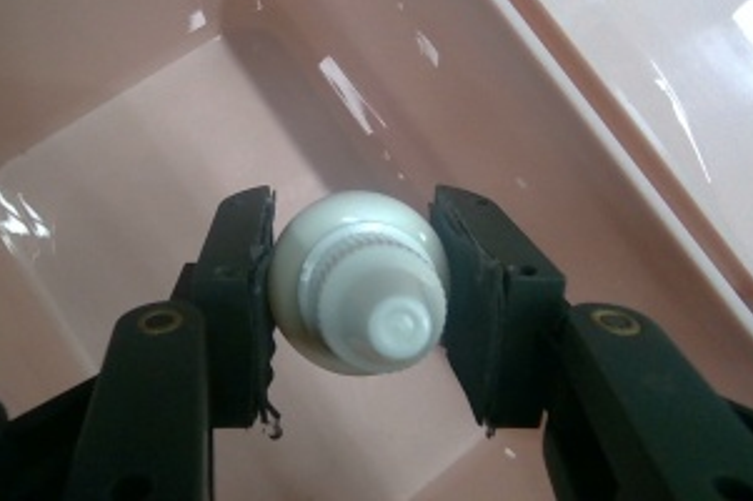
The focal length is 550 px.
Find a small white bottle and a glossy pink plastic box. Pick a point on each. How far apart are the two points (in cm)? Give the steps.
Small white bottle: at (356, 279), depth ≈ 7.5 cm
Glossy pink plastic box: at (71, 66), depth ≈ 19.5 cm
Difference in the image plane ≈ 10.9 cm
Depth difference = 19.5 - 7.5 = 12.0 cm
Distance = √(difference in the image plane² + depth difference²) = √(10.9² + 12.0²) = 16.2 cm
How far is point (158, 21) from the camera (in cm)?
20.7
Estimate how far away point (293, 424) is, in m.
0.22
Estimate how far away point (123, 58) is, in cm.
21.3
